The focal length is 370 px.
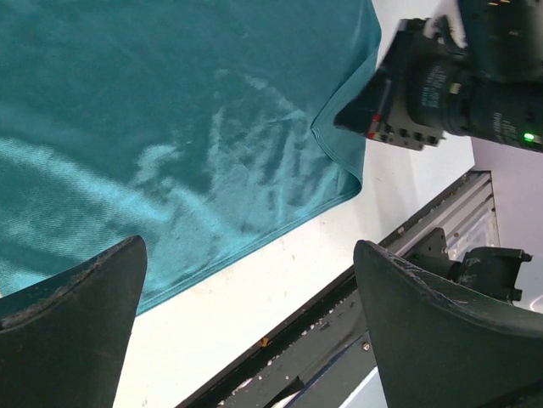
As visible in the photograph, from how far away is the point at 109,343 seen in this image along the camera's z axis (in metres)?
0.111

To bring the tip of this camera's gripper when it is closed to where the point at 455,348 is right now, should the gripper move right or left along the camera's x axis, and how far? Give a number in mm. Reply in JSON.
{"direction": "right", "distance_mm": 48}

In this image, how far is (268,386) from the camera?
380mm

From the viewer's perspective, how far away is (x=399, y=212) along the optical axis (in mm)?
528

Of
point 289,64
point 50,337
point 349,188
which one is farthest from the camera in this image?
point 349,188

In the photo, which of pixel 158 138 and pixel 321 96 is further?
pixel 321 96

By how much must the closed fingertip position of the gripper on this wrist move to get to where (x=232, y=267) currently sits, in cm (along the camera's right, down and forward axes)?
(-2.7, 4.2, 19.9)

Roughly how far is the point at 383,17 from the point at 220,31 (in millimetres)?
268

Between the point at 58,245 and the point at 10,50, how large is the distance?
134 mm

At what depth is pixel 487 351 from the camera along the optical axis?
2.67 inches

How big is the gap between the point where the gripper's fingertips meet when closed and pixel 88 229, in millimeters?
171

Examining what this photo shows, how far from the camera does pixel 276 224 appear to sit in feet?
1.250

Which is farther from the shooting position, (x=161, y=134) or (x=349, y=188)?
(x=349, y=188)

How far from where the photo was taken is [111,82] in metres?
0.272

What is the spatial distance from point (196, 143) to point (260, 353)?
0.725ft

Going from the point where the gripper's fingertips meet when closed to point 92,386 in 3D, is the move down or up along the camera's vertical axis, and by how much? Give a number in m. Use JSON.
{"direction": "down", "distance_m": 0.034}

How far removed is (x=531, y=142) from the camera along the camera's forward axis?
23.1 cm

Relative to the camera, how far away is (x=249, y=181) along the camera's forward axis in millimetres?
358

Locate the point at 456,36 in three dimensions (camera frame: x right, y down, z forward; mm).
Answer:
(147, -133, 298)

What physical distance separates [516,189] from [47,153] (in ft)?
2.478

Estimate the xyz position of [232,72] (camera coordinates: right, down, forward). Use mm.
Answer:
(-37, -123, 342)

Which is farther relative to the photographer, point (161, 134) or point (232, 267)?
point (232, 267)

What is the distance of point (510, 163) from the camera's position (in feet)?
2.243

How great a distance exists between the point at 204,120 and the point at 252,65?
0.079 meters

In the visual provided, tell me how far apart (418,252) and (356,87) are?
25.7 centimetres

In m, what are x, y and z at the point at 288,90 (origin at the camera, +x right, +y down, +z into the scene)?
(0.017, -0.120, 0.387)

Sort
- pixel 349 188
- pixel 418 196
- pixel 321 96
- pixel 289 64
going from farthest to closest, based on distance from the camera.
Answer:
pixel 418 196
pixel 349 188
pixel 321 96
pixel 289 64
